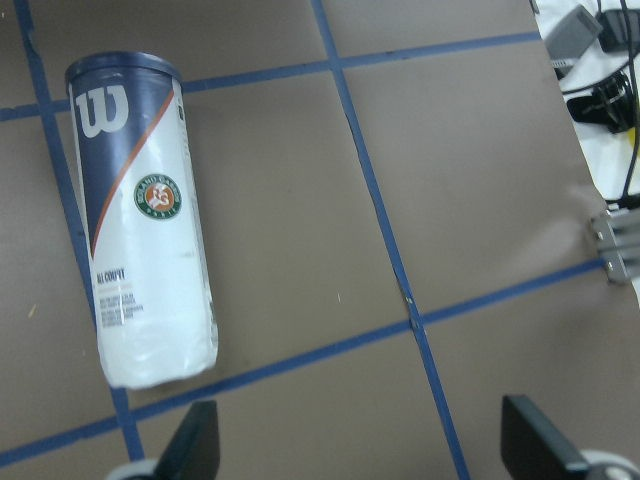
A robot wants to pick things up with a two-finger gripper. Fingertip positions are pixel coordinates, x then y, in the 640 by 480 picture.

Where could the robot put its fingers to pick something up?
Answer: [[71, 230], [212, 212]]

